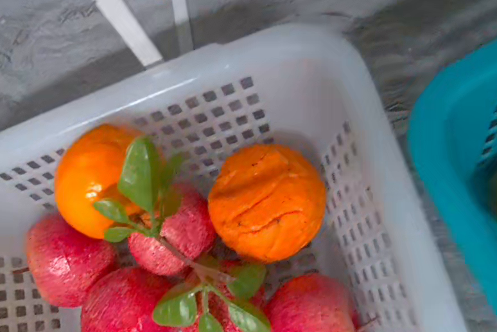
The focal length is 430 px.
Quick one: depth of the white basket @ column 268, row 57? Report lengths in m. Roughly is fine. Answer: 0.21 meters from the camera.
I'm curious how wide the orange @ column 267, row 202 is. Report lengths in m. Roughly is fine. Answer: I'd say 0.06 meters.
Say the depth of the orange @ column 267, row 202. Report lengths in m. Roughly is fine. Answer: The orange @ column 267, row 202 sits about 0.24 meters away.
